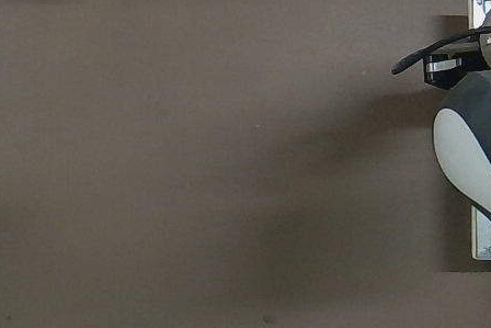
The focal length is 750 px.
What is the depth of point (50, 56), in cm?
86.1
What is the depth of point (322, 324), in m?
0.841
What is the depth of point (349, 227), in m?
0.847
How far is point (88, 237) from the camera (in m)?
0.843
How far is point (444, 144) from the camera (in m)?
0.542
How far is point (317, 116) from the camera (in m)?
0.854
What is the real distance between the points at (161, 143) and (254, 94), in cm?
12.0
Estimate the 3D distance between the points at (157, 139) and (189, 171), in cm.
5.1
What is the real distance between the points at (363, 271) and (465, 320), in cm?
12.5
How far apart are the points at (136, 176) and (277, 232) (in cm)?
17.2
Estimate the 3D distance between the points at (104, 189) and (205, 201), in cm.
11.4
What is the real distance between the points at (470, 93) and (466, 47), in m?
0.200
